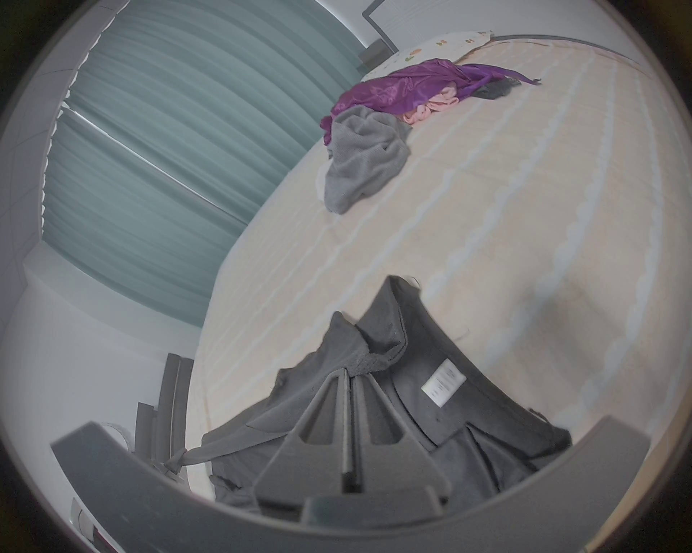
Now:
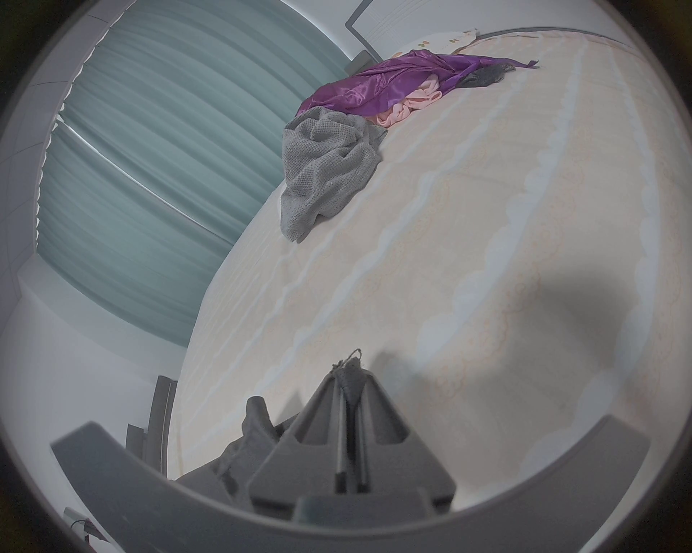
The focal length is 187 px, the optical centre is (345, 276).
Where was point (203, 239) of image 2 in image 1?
[216, 219]
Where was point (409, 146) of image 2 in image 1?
[433, 145]
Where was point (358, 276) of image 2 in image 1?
[403, 233]
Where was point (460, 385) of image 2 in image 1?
[472, 282]
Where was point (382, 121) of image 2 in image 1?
[407, 119]
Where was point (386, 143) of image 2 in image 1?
[412, 138]
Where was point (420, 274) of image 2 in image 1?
[445, 230]
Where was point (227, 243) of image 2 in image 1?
[240, 223]
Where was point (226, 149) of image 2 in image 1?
[240, 130]
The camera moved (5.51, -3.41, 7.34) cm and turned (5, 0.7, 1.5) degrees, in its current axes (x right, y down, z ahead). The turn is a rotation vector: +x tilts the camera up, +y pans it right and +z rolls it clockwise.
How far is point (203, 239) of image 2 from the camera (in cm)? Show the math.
In image 1: (216, 219)
Lens distortion: too large to triangulate
Estimated depth ~ 132.4 cm
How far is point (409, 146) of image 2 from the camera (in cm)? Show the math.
In image 1: (433, 145)
Lens distortion: too large to triangulate
Estimated depth ~ 19.4 cm
